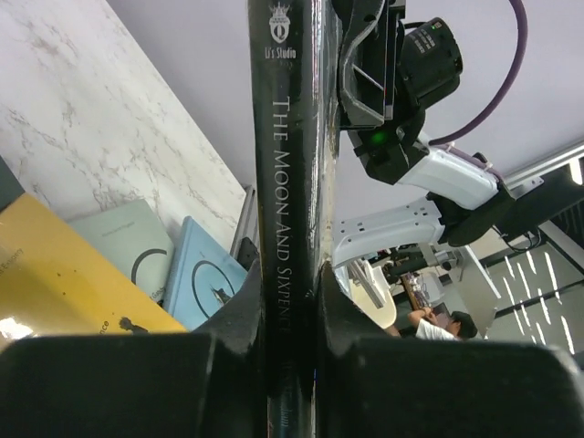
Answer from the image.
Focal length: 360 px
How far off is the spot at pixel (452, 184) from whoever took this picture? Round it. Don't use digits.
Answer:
nineteen inches
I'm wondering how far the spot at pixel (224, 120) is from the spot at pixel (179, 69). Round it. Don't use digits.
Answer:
five inches
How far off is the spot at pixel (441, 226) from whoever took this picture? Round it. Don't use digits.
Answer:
twenty-one inches
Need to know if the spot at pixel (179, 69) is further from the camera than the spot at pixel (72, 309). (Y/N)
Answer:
Y
